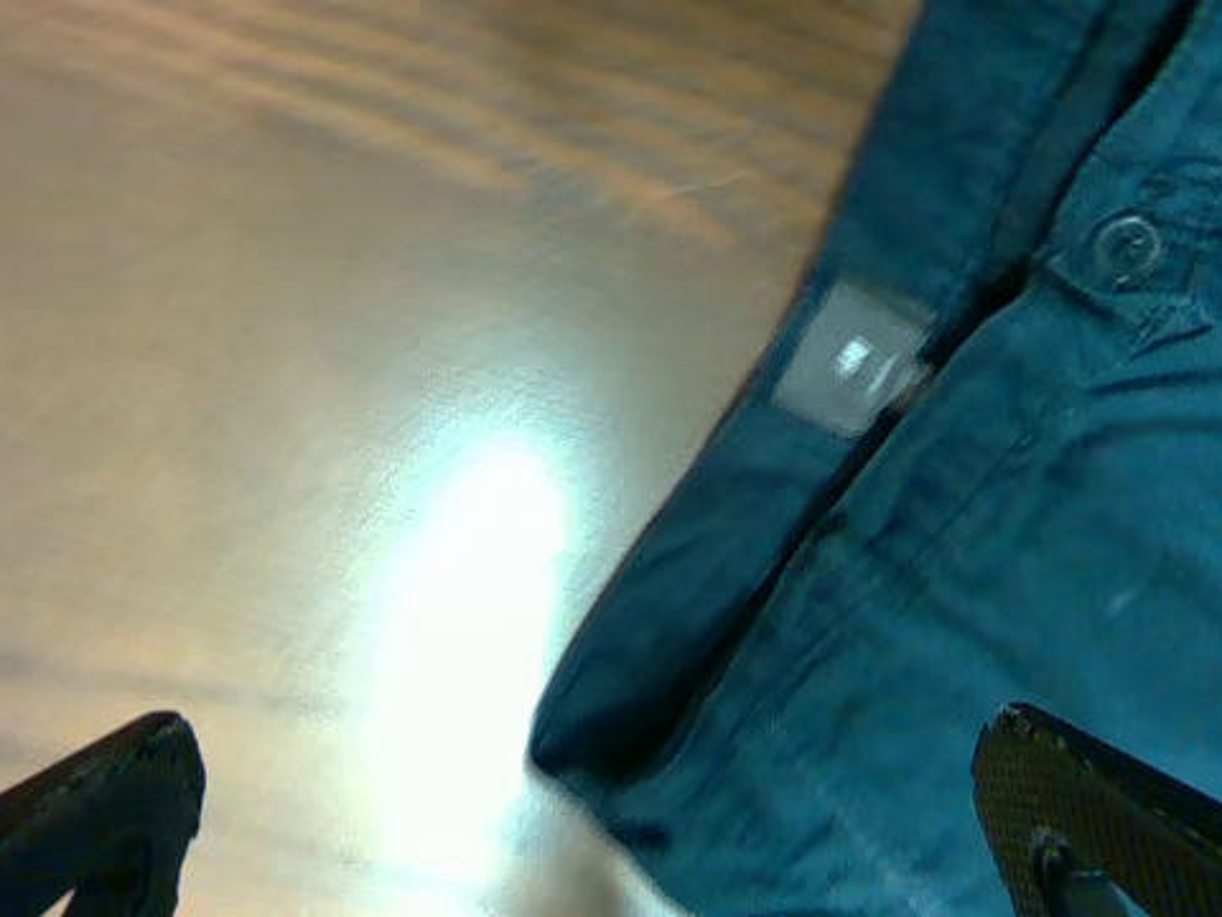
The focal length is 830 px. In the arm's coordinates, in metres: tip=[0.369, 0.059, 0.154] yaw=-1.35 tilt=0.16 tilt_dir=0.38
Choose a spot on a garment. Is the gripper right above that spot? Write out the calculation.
Garment: at (1088, 543)
Where the gripper would land: (600, 417)
Offset right in the image ~ 0.150 m
Offset up in the image ~ -0.036 m
Image right, in the arm's axes = (cos(yaw), sin(yaw)) = (cos(-1.35), sin(-1.35)) = (0.219, -0.976)
Image up, in the arm's axes = (-sin(yaw), cos(yaw)) = (0.976, 0.219)
Move = offset right * image right + offset up * image up = 0.150 * (0.219, -0.976) + (-0.036) * (0.976, 0.219) = (-0.002, -0.154) m
Target = tip + move = (0.369, 0.059) + (-0.002, -0.154) = (0.367, -0.095) m
Length of the move = sqrt((-0.002)**2 + (-0.154)**2) = 0.154 m
Lined up (within 0.02 m)? 0.154 >= 0.02, so no
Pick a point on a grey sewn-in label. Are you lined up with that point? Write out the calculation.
Grey sewn-in label: at (856, 368)
Where the gripper would land: (600, 417)
Offset right in the image ~ 0.074 m
Offset up in the image ~ 0.017 m
Image right, in the arm's axes = (cos(yaw), sin(yaw)) = (cos(-1.35), sin(-1.35)) = (0.219, -0.976)
Image up, in the arm's axes = (-sin(yaw), cos(yaw)) = (0.976, 0.219)
Move = offset right * image right + offset up * image up = 0.074 * (0.219, -0.976) + 0.017 * (0.976, 0.219) = (0.033, -0.069) m
Target = tip + move = (0.369, 0.059) + (0.033, -0.069) = (0.402, -0.010) m
Length of the move = sqrt(0.033**2 + (-0.069)**2) = 0.076 m
Lined up (within 0.02 m)? 0.076 >= 0.02, so no
